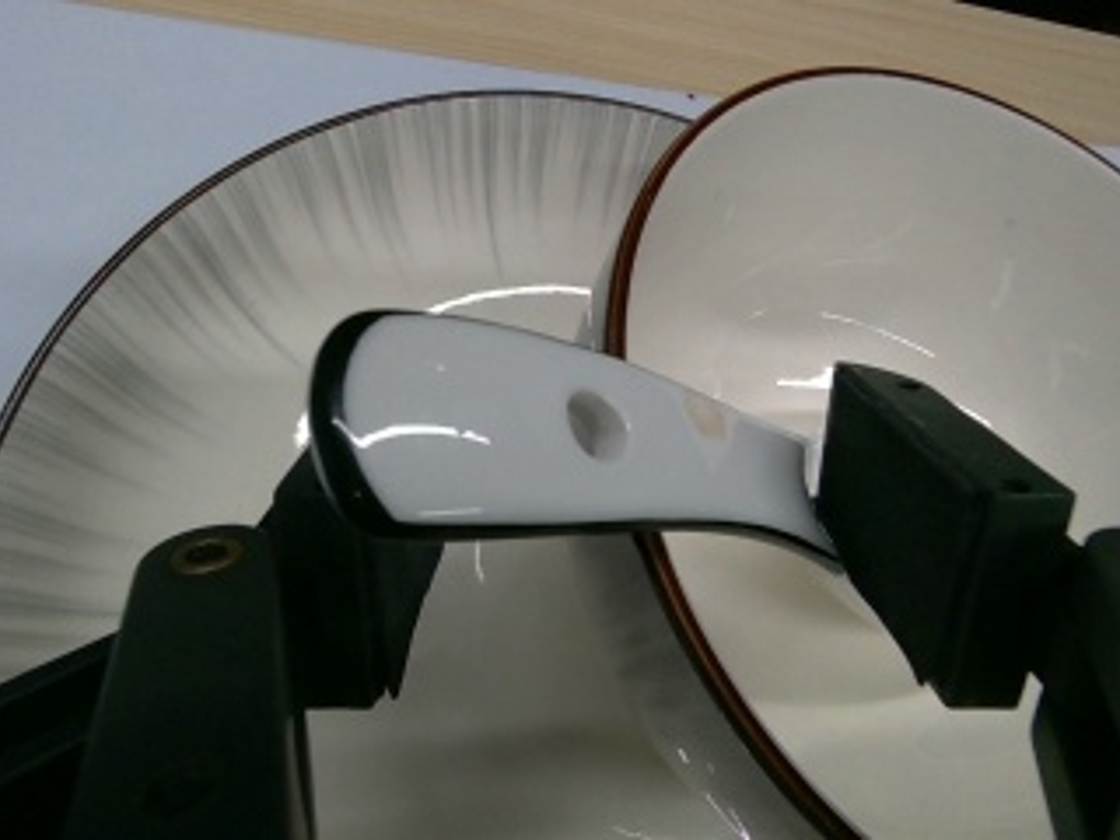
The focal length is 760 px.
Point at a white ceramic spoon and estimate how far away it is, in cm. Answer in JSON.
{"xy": [495, 432], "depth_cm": 5.3}
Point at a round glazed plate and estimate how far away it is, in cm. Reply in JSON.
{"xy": [876, 225], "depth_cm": 12.9}
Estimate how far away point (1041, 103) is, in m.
0.304
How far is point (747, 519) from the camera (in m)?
0.074
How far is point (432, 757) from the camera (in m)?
0.118
